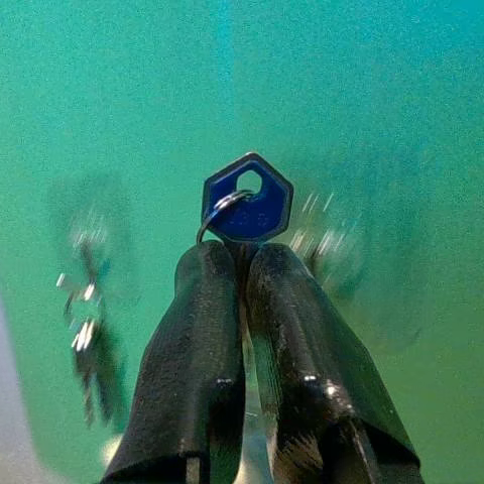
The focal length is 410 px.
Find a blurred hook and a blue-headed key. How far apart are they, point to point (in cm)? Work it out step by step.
Blurred hook: pixel (331, 244), depth ≈ 11.7 cm
Blue-headed key: pixel (248, 205), depth ≈ 9.7 cm
Offset across the image ≈ 2.7 cm
Depth offset = 11.7 - 9.7 = 2.0 cm
Distance = √(offset across the image² + depth offset²) = √(2.7² + 2.0²) = 3.4 cm
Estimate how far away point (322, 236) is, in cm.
11.8
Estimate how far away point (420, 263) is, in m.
0.108
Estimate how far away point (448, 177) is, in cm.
10.1
